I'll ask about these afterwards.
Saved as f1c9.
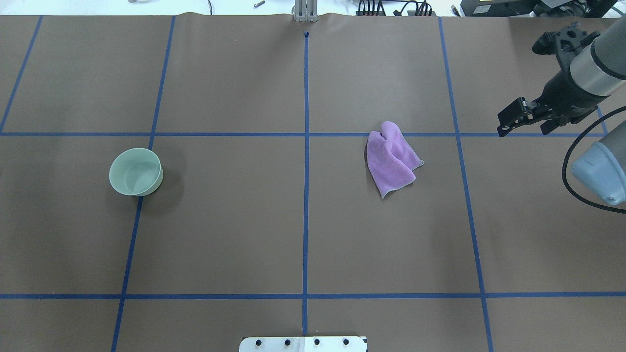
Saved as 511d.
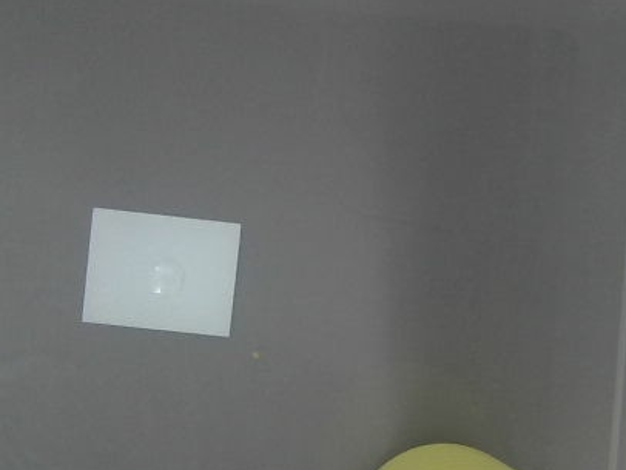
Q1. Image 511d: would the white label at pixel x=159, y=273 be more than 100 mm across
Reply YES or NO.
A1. NO

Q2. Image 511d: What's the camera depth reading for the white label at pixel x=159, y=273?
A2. 220 mm

